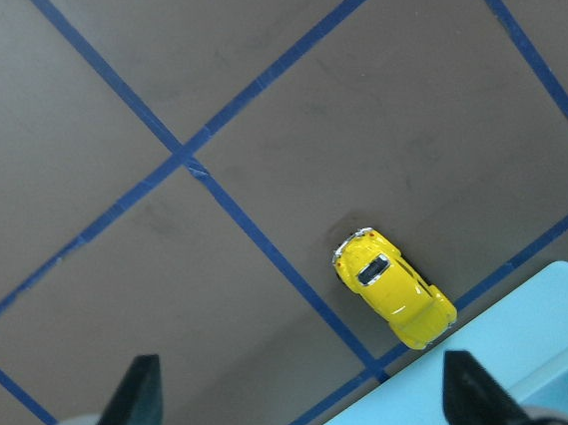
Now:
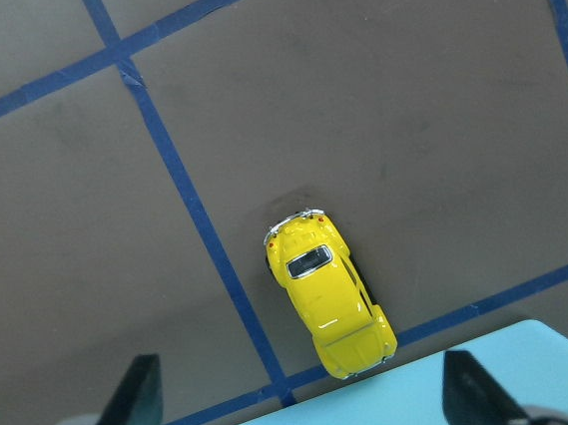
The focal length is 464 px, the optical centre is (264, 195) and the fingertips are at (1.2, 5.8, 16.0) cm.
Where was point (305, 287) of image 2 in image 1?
[375, 289]
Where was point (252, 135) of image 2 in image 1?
[300, 185]
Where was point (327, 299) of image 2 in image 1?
[395, 293]
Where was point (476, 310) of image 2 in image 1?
[511, 266]
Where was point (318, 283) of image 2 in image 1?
[385, 284]
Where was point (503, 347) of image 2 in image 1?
[540, 290]
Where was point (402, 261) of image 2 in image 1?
[443, 246]
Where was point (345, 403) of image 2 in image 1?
[429, 367]
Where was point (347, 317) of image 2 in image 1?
[413, 302]
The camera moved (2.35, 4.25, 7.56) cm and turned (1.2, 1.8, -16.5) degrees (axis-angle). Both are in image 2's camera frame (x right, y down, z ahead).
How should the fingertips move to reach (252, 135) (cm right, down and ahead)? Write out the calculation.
Match in image 1: (300, 185)
Lens distortion: small
Corrected for the turn = (300, 185) rotated by (-1.2, -1.8, 16.5) degrees = (286, 203)
Shift in y = 203 - 135 = 68 px
Pixels from centre = 203 - 195 = 8 px
Depth = (focal length * move down - pixels from centre * move ahead) / shift = (464 * 4.25 - 8 * 7.56) / 68 = (1972 - 60.48) / 68 = 1911.52 / 68 = 28.1 cm
Right of the camera = (x - centre x) * depth / focal length = (252 - 264) * 28.1 / 464 = -0.7 cm
Down from the camera = (y - centre y) * depth / focal length = (135 - 195) * 28.1 / 464 = -3.6 cm
From the fingertips = (right, down, depth) - fingertips = (-0.7, -3.6, 28.1) - (1.2, 5.8, 16.0) = (-1.9, -9.4, 12.1) cm
Between the fingers? no
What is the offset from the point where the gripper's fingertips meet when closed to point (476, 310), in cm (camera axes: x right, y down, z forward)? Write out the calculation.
Match in image 1: (511, 266)
Lens distortion: small
Corrected for the turn = (511, 266) rotated by (-1.2, -1.8, 16.5) degrees = (463, 339)
Shift in y = 339 - 310 = 29 px
Pixels from centre = 339 - 195 = 144 px
Depth = (focal length * move down - pixels from centre * move ahead) / shift = (464 * 4.25 - 144 * 7.56) / 29 = (1972 - 1088.64) / 29 = 883.36 / 29 = 30.5 cm
Right of the camera = (x - centre x) * depth / focal length = (476 - 264) * 30.5 / 464 = 13.9 cm
Down from the camera = (y - centre y) * depth / focal length = (310 - 195) * 30.5 / 464 = 7.6 cm
From the fingertips = (right, down, depth) - fingertips = (13.9, 7.6, 30.5) - (1.2, 5.8, 16.0) = (12.7, 1.8, 14.5) cm
Between the fingers? no
